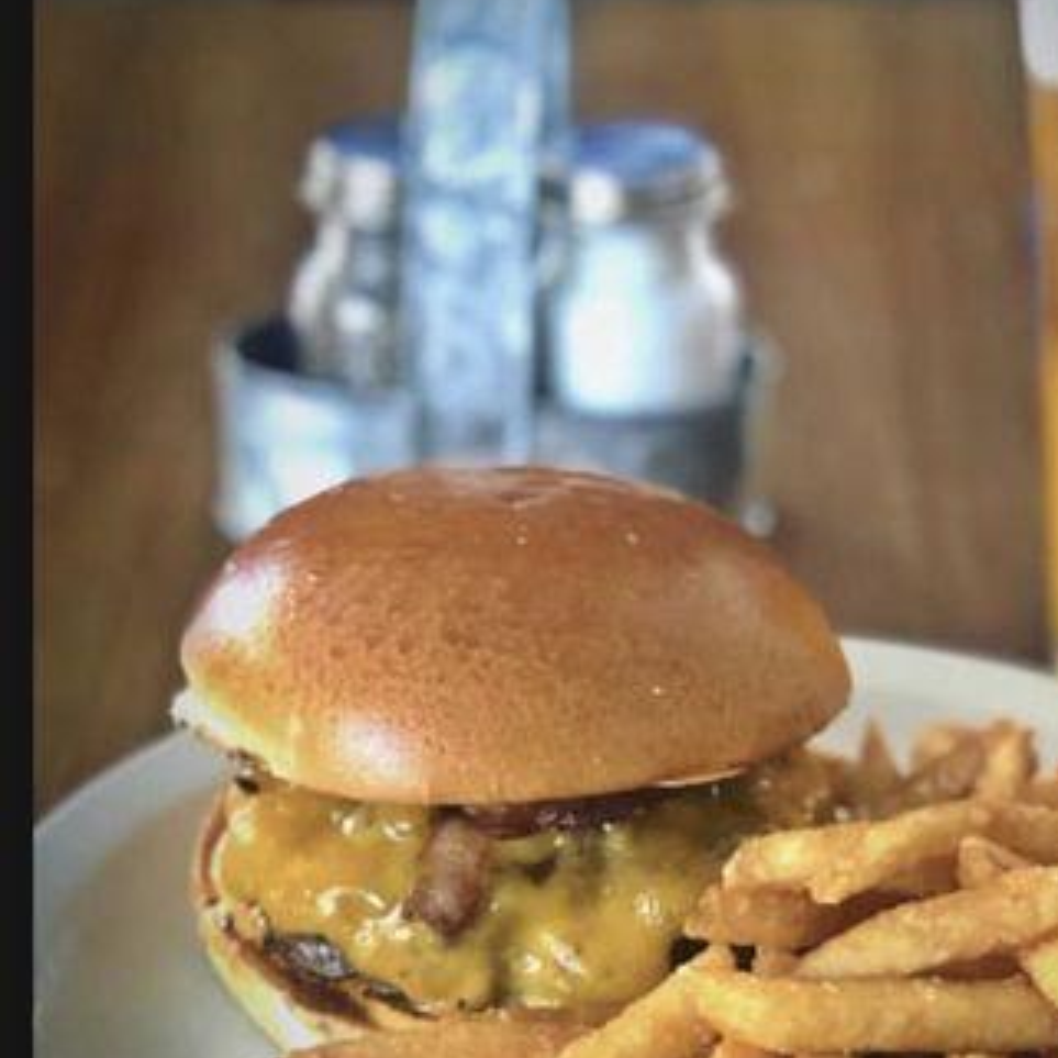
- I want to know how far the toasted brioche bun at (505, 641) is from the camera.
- roughly 66.0 cm
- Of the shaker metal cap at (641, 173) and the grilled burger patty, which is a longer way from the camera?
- the shaker metal cap
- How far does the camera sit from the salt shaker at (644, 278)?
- roughly 89.1 cm
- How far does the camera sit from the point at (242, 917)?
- roughly 67.5 cm
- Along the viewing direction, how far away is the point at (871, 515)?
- roughly 89.7 cm
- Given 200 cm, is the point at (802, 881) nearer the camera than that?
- yes
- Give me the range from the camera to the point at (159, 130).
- roughly 104.9 cm
